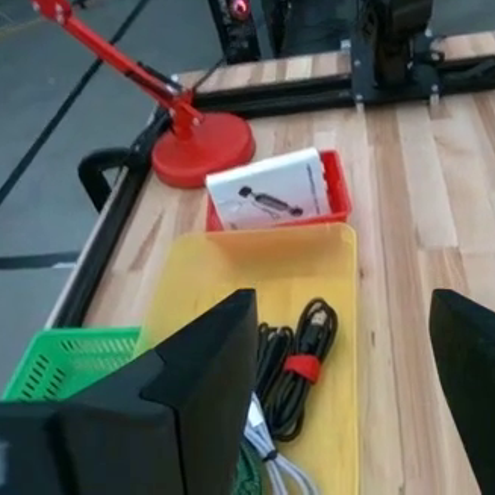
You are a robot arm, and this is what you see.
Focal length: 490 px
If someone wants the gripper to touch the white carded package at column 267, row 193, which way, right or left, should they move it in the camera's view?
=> left
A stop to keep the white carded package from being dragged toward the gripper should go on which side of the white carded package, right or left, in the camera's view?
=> right
